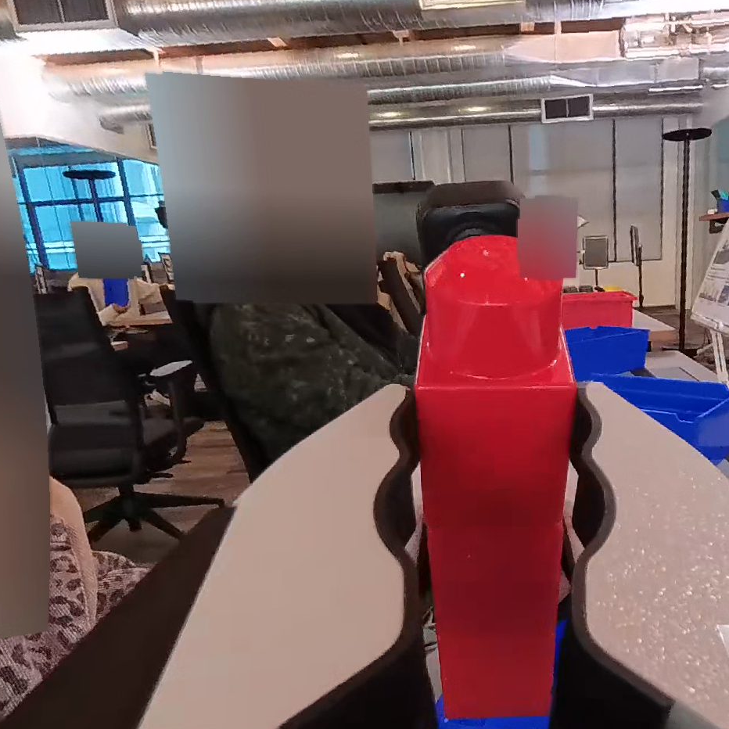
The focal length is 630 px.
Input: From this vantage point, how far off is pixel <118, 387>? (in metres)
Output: 2.32 meters
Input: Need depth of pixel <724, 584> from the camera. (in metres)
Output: 0.07 meters
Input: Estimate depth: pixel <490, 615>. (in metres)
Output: 0.15 meters
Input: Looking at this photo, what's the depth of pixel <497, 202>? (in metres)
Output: 0.24 meters
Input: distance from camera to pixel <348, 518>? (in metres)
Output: 0.09 meters
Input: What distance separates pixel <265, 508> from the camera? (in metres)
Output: 0.10 meters
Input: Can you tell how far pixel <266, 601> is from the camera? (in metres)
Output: 0.08 meters
